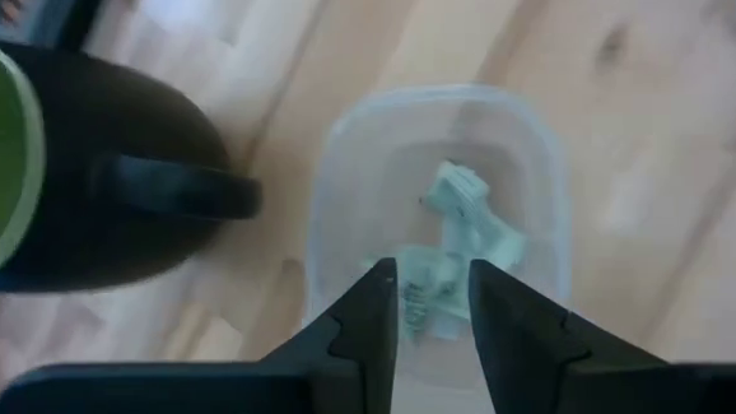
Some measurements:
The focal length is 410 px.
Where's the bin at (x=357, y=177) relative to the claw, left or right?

Left

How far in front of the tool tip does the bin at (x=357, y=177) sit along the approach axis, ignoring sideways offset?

4.2 in

